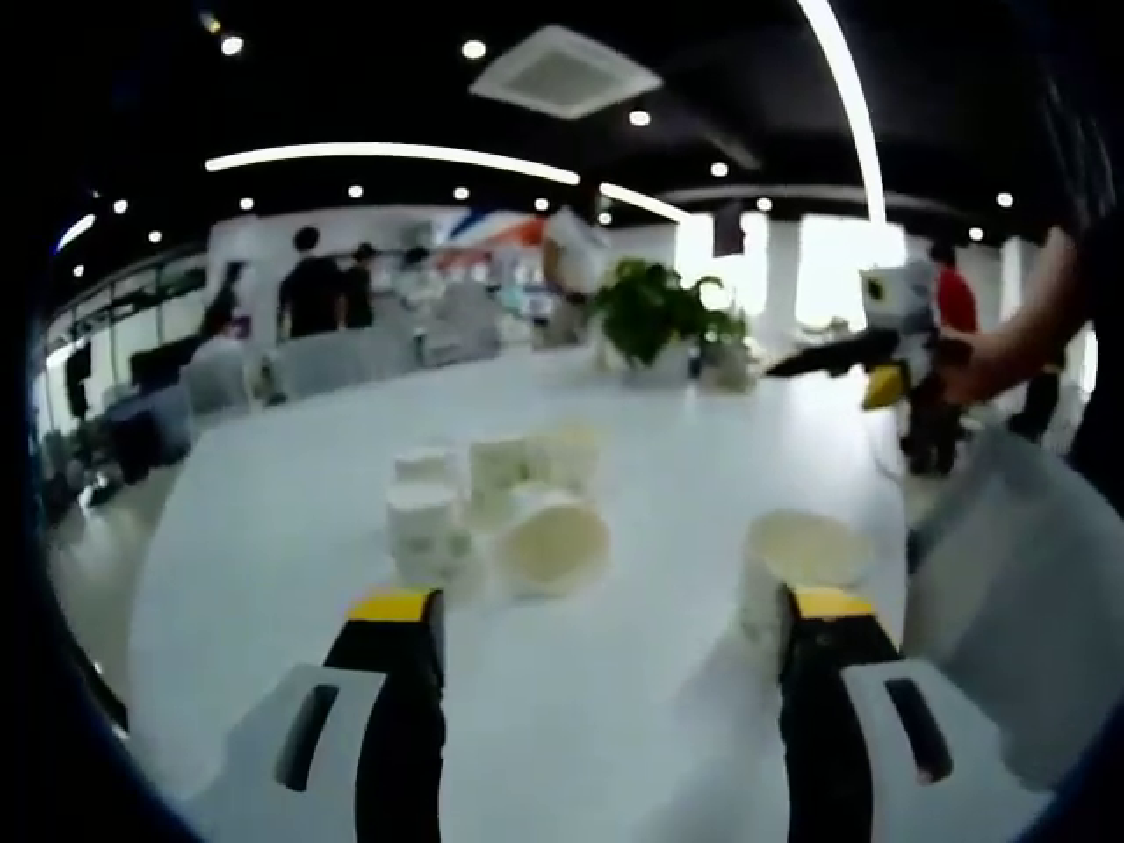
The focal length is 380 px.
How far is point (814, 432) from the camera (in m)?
0.61
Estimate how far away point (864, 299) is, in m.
0.29
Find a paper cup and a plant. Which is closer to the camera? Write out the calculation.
Paper cup: at (552, 545), depth ≈ 25.8 cm
Plant: at (650, 311), depth ≈ 80.4 cm
Compare the depths: 25.8 < 80.4
Closer: paper cup
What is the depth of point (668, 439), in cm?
57.2
